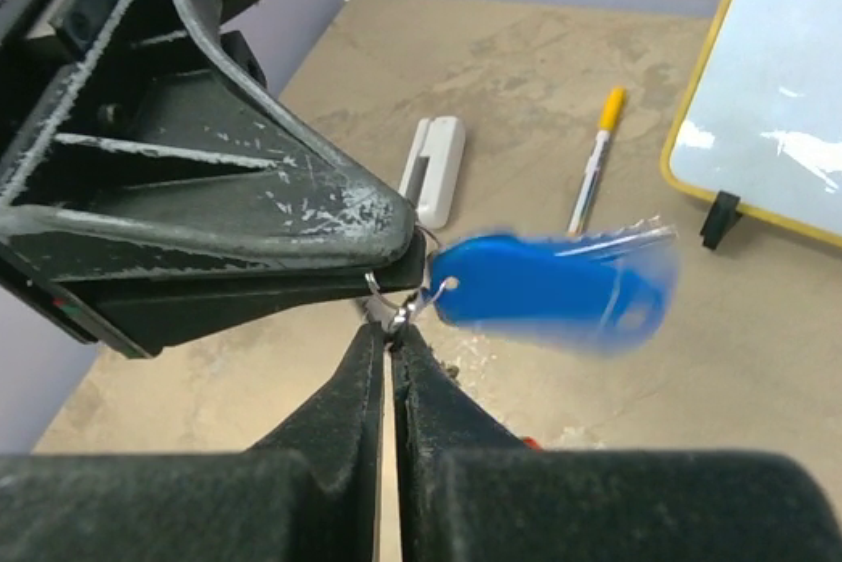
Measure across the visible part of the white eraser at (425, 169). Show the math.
Actual size ~ 4.4 cm
Opposite edges: (406, 165), (456, 176)
Apparent size = sqrt((456 - 406)**2 + (176 - 165)**2) = 51 px
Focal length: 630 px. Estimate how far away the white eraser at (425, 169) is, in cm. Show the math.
Depth = focal length * actual size / apparent size = 630 * 4.4 / 51 = 54.4 cm
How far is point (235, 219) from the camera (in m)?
0.13
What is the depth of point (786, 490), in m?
0.03
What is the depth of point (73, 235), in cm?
12.3
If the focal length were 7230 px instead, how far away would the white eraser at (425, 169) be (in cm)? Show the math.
Depth = focal length * actual size / apparent size = 7230 * 4.4 / 51 = 623.8 cm
